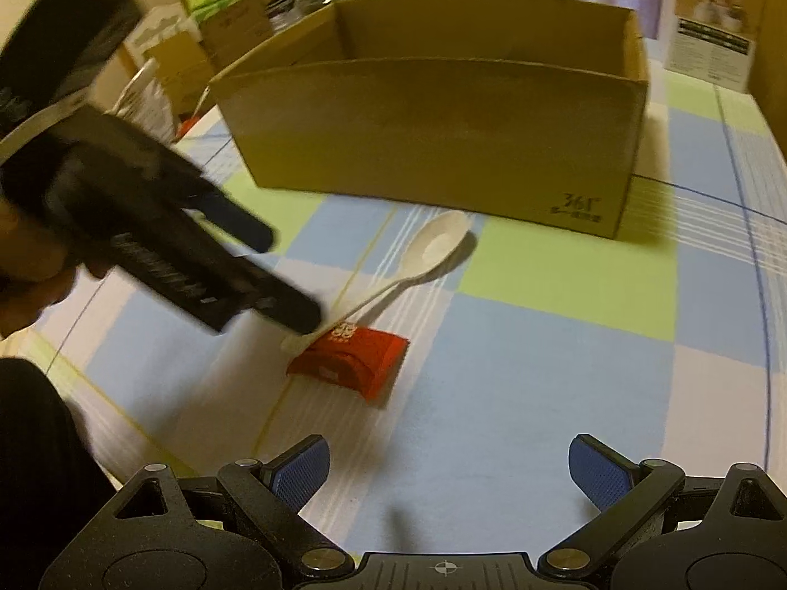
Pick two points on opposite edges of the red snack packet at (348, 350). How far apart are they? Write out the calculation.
Physical span ~ 3.7 cm
Edges: (337, 384), (358, 325)
Span in pixels = sqrt((358 - 337)**2 + (384 - 325)**2) = 63 px
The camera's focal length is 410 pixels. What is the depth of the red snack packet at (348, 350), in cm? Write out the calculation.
Depth = focal length * physical span / span in pixels = 410 * 3.7 / 63 = 24.1 cm
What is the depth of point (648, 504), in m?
0.069
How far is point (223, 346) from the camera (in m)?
0.260
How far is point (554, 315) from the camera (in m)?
0.250
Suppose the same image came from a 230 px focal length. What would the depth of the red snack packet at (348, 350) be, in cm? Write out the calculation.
Depth = focal length * physical span / span in pixels = 230 * 3.7 / 63 = 13.5 cm
